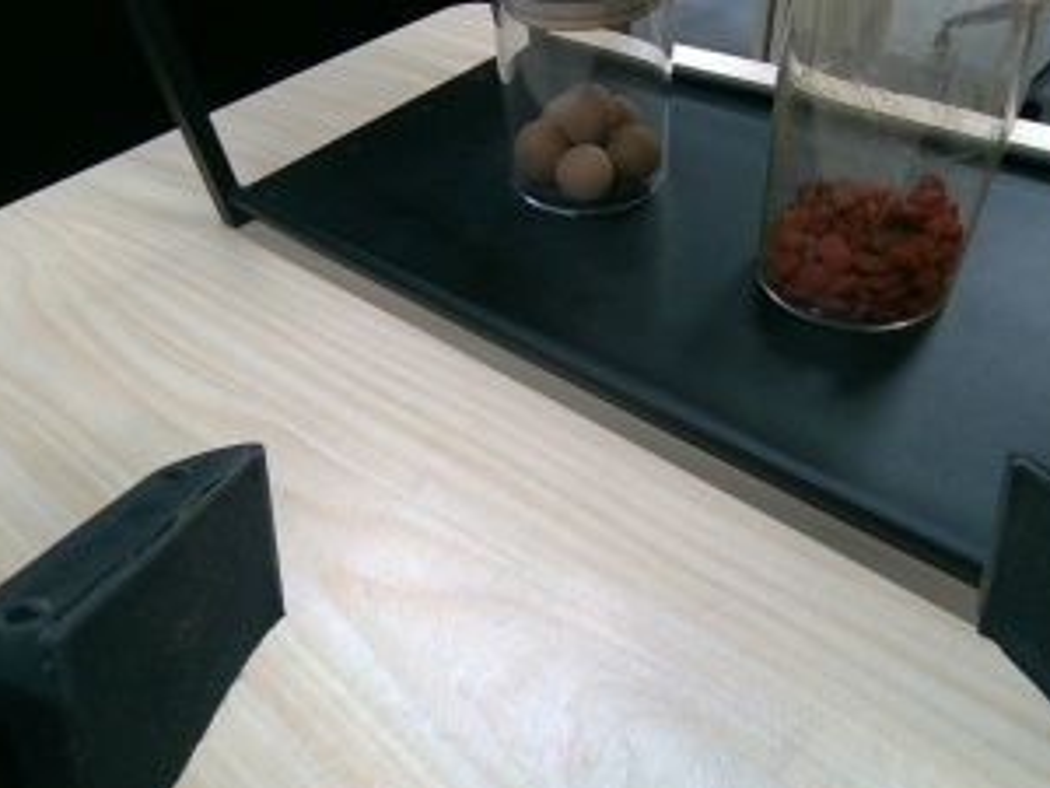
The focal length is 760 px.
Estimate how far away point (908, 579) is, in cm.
19.0
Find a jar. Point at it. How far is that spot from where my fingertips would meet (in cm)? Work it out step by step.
Where the fingertips would meet: pixel (615, 465), depth ≈ 11.2 cm
Jar: pixel (586, 47), depth ≈ 25.2 cm
Ahead = object depth − fingertip depth = 25.2 − 11.2 = 14.0 cm
Right of the fingertips ≈ 0.1 cm
Down from the fingertips ≈ -13.0 cm
Straight-line distance = √(ahead² + right² + down²) = √(14.0² + 0.1² + (-13.0)²) = 19.1 cm
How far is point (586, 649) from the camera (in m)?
0.183
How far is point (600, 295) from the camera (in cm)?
26.5
